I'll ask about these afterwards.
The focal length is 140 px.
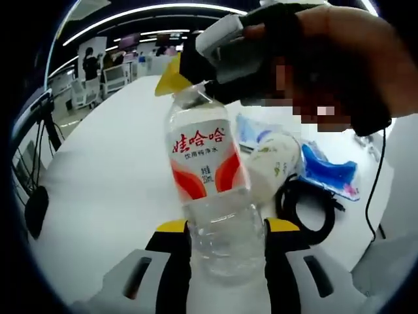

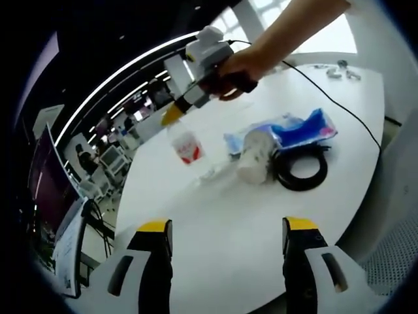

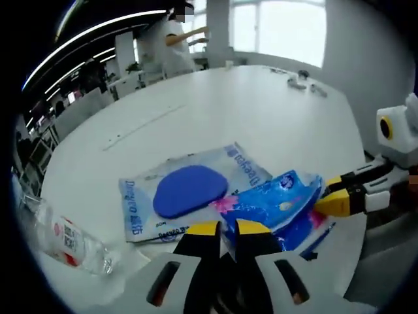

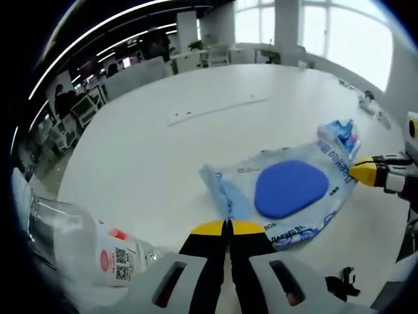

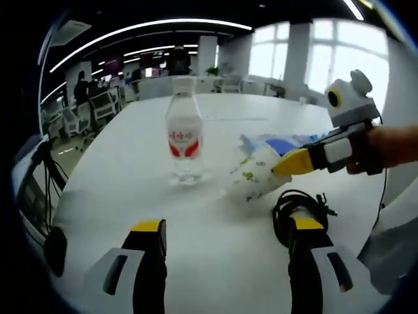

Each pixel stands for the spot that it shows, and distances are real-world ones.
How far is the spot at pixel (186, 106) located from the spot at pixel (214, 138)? 22.6 centimetres
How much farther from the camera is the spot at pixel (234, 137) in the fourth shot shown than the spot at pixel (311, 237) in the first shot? 13.3 centimetres
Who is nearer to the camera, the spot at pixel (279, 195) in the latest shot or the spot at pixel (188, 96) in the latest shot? the spot at pixel (188, 96) in the latest shot
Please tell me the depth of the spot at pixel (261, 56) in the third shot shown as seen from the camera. 178.1 centimetres
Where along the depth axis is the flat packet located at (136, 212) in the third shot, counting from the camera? 15.6 centimetres
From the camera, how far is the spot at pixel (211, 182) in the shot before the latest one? 15.4 centimetres
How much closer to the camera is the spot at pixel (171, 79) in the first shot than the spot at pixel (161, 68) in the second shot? 422.4 centimetres
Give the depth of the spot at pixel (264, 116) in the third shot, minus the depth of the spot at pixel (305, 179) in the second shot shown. 15.6 centimetres
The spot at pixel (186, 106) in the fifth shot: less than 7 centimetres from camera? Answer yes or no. no
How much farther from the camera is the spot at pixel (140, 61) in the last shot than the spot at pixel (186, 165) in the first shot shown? 201.9 centimetres
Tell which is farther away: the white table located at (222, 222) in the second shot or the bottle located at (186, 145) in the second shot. the bottle
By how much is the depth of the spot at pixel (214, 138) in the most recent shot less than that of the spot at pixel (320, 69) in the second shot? 45.9 centimetres
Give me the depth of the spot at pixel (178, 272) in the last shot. 12.3 centimetres
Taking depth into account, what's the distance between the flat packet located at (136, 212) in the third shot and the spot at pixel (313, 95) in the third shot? 88.4 centimetres
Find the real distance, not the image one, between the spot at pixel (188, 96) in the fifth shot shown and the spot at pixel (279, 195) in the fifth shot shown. 22.1 centimetres
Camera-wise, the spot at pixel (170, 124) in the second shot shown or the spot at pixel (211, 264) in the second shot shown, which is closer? the spot at pixel (211, 264) in the second shot shown
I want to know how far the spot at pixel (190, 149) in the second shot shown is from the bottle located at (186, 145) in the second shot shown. 1.1 centimetres
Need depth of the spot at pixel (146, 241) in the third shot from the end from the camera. 14.0 centimetres
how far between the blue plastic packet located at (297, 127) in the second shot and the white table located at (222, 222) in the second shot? 23.5 centimetres
